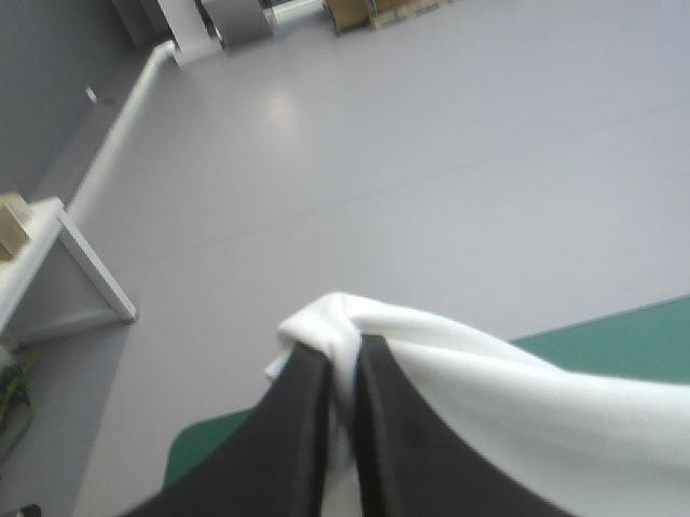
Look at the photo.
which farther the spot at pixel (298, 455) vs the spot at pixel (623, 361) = spot at pixel (623, 361)
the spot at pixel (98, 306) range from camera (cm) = 199.3
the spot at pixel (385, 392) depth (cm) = 9.0
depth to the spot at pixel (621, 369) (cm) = 59.3
